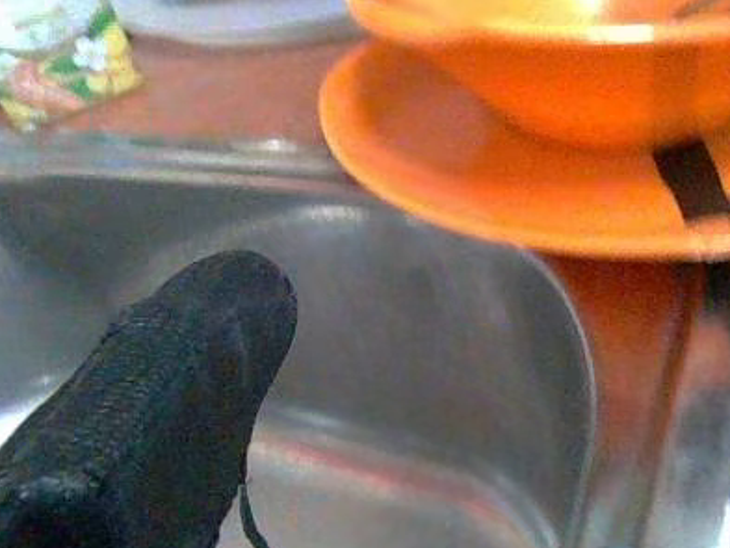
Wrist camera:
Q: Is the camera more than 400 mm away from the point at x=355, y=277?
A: no
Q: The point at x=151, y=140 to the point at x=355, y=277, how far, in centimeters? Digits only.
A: 13.0
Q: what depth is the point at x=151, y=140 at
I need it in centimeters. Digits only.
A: 35.8
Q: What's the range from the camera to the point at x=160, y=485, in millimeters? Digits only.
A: 69
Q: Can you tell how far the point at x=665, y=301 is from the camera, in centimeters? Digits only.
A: 19.0
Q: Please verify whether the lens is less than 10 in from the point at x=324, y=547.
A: no
